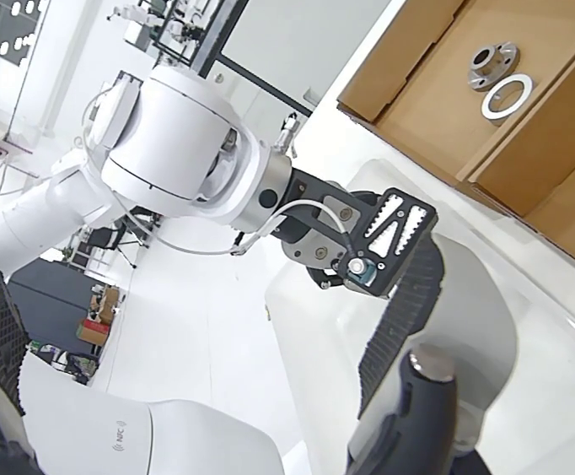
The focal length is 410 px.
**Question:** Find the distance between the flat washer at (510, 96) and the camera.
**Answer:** 17.3 in.

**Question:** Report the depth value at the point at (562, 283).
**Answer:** 12.7 in.

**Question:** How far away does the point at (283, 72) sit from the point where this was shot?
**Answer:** 39.5 in.

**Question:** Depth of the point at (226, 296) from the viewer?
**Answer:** 110.7 in.

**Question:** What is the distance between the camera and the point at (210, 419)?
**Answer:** 20.0 in.

